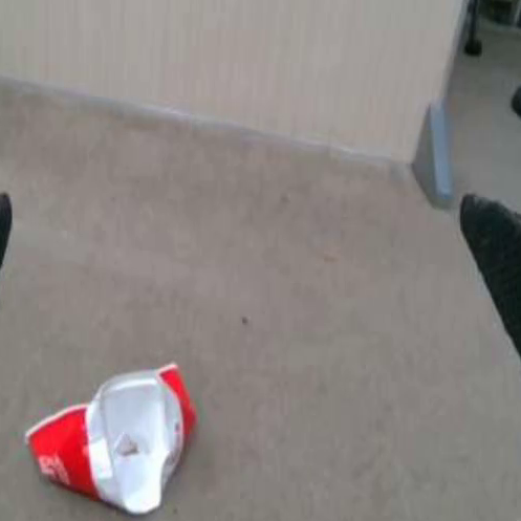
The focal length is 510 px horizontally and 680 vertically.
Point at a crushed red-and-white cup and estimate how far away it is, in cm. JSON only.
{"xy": [111, 448], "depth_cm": 43.9}
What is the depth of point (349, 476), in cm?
50.2
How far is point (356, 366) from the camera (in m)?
0.619
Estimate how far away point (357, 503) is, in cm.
47.9
